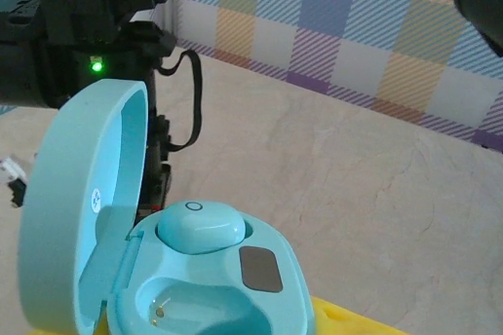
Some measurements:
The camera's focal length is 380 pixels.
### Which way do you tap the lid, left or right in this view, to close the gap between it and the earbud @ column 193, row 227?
Right.

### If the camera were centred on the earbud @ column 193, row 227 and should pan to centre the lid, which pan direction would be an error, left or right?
Right.

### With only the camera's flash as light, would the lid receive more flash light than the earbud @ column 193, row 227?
Yes.

